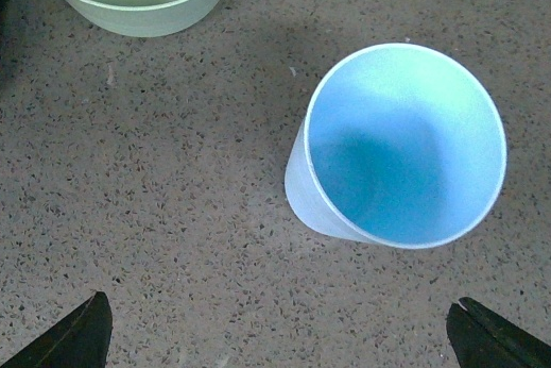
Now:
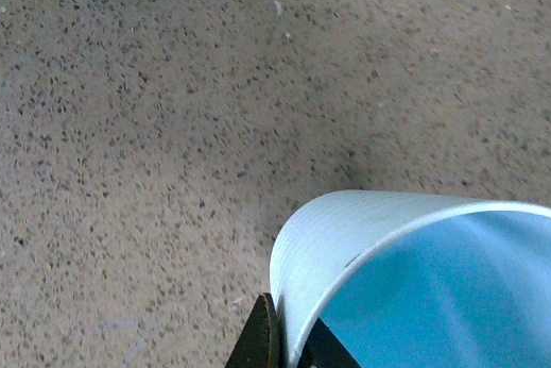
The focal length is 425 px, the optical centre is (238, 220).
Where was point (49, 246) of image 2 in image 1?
[141, 280]
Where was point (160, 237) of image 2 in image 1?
[232, 259]
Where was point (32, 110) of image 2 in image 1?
[115, 172]
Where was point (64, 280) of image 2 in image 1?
[157, 308]
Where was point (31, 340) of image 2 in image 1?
[135, 366]
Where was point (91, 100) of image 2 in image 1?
[161, 158]
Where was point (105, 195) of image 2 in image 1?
[182, 231]
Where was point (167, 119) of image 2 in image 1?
[222, 165]
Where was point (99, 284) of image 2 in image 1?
[187, 306]
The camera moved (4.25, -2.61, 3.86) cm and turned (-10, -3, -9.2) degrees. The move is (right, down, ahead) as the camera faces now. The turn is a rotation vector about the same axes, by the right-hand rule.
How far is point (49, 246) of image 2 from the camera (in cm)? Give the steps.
Match in image 1: (141, 280)
Lens distortion: small
Without the rotation = (141, 280) rotated by (10, 3, 9.2) degrees = (162, 191)
Parallax in x = 162 - 49 = 113 px
Pixels from centre = 162 - 238 = -76 px
Depth = (focal length · move right - pixels from centre · move ahead) / parallax = (425 · 4.25 - (-76) · 3.86) / 113 = (1806.25 - (-293.36)) / 113 = 2099.61 / 113 = 18.6 cm
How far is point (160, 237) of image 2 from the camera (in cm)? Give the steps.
Match in image 1: (232, 259)
Lens distortion: small
Without the rotation = (232, 259) rotated by (10, 3, 9.2) degrees = (254, 185)
Parallax in x = 254 - 160 = 94 px
Pixels from centre = 254 - 238 = 16 px
Depth = (focal length · move right - pixels from centre · move ahead) / parallax = (425 · 4.25 - 16 · 3.86) / 94 = (1806.25 - 61.76) / 94 = 1744.49 / 94 = 18.6 cm
